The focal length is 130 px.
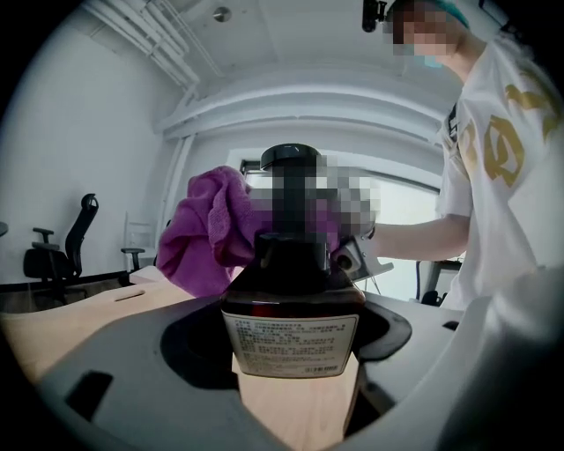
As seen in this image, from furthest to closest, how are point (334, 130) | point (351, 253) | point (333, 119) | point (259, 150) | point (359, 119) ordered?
1. point (259, 150)
2. point (334, 130)
3. point (333, 119)
4. point (359, 119)
5. point (351, 253)

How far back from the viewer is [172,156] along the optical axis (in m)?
1.411

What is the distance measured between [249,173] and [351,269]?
5.676ft

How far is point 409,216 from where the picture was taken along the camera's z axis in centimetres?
122.6

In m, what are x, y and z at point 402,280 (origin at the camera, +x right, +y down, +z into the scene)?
(1.236, 0.587, 1.131)

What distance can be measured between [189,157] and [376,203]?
8.081 feet

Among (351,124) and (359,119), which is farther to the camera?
(351,124)

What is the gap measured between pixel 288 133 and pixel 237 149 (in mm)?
591

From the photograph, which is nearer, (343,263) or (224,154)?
(343,263)

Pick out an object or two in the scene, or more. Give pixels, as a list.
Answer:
- cloth (209, 237)
- dispenser (291, 295)

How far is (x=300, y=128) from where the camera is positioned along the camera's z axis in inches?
45.98

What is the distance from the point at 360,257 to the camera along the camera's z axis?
137 mm

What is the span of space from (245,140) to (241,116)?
0.993ft

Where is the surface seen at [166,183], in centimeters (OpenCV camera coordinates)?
(-150.6, -53.5, 128.9)

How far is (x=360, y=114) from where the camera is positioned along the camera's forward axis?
77.7 cm

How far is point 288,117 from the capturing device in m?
1.051

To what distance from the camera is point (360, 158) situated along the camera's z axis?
3.635ft

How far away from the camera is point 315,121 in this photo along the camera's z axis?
106.1 cm
